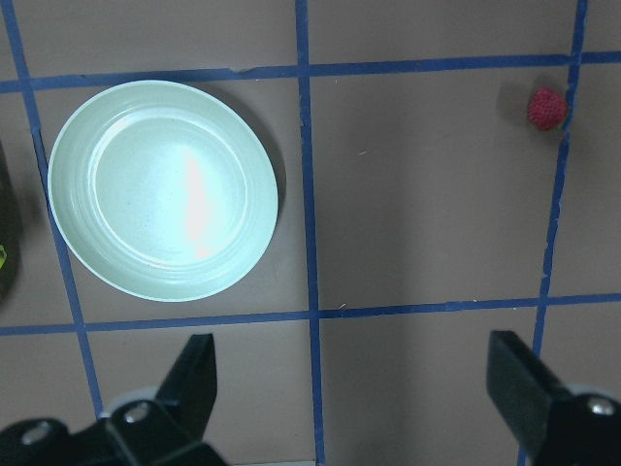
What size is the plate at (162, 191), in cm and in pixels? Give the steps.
True span ~ 19.8 cm
Opposite edges: (79, 108), (245, 274)
Span in the image = sqrt((245 - 79)**2 + (274 - 108)**2) = 235 px
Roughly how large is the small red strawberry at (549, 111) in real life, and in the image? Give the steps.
True span ~ 3.2 cm
Opposite edges: (531, 100), (563, 120)
Span in the image = sqrt((563 - 531)**2 + (120 - 100)**2) = 38 px
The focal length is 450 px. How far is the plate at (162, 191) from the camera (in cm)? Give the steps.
Depth = focal length * true span / span in the image = 450 * 19.8 / 235 = 37.9 cm
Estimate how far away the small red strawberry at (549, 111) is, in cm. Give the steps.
Depth = focal length * true span / span in the image = 450 * 3.2 / 38 = 37.9 cm
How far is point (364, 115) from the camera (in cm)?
40.8
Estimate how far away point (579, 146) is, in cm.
42.5
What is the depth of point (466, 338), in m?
0.486
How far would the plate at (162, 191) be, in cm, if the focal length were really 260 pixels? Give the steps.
Depth = focal length * true span / span in the image = 260 * 19.8 / 235 = 21.9 cm
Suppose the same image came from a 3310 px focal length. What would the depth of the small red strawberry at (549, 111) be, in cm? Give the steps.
Depth = focal length * true span / span in the image = 3310 * 3.2 / 38 = 278.7 cm
